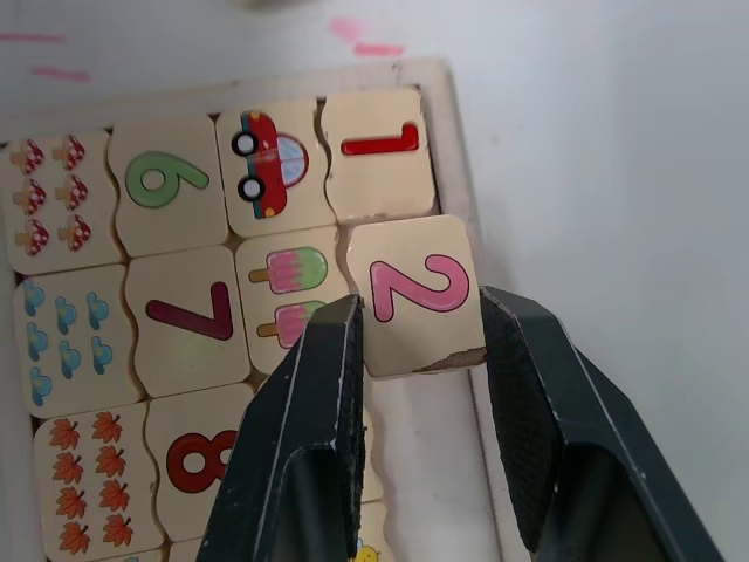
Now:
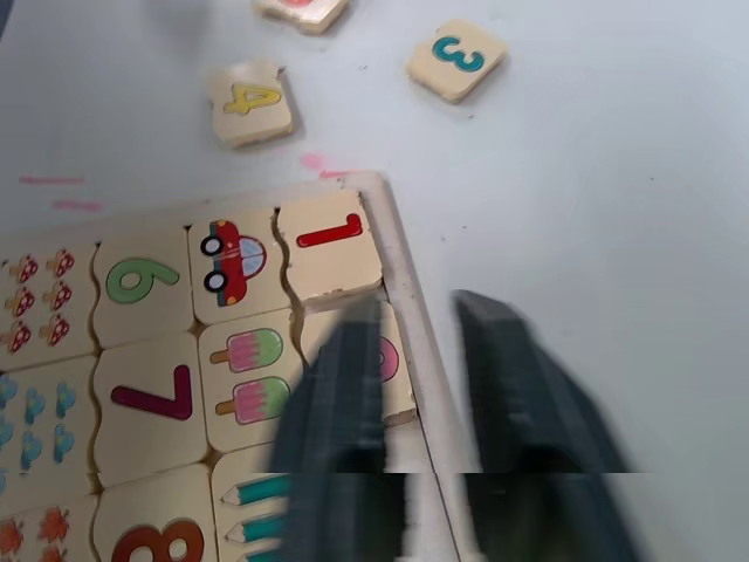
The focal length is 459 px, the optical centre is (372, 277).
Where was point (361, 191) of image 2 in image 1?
[420, 87]
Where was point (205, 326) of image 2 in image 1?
[241, 239]
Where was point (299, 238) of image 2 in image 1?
[344, 144]
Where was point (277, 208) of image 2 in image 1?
[322, 100]
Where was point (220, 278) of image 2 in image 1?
[256, 184]
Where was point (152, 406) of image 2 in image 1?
[191, 324]
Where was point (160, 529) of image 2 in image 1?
[210, 439]
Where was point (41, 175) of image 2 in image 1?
[22, 25]
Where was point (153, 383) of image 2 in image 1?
[190, 299]
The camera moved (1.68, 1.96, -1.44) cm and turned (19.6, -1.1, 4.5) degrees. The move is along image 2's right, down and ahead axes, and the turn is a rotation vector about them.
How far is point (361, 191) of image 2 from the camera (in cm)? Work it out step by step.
Same point in image 1: (420, 87)
Lens distortion: small
Without the rotation = (420, 87) rotated by (-19.6, 1.1, -4.5) degrees = (417, 250)
Shift in y = 250 - 191 = 59 px
Pixels from centre = 250 - 277 = -27 px
Depth = (focal length * move down - pixels from centre * move ahead) / shift = (459 * 1.96 - (-27) * (-1.44)) / 59 = (899.64 - 38.88) / 59 = 860.76 / 59 = 14.6 cm
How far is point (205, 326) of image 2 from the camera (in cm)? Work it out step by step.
Same point in image 1: (241, 239)
Lens distortion: small
Without the rotation = (241, 239) rotated by (-19.6, 1.1, -4.5) degrees = (250, 409)
Shift in y = 409 - 326 = 83 px
Pixels from centre = 409 - 277 = 132 px
Depth = (focal length * move down - pixels from centre * move ahead) / shift = (459 * 1.96 - 132 * (-1.44)) / 83 = (899.64 - (-190.08)) / 83 = 1089.72 / 83 = 13.1 cm
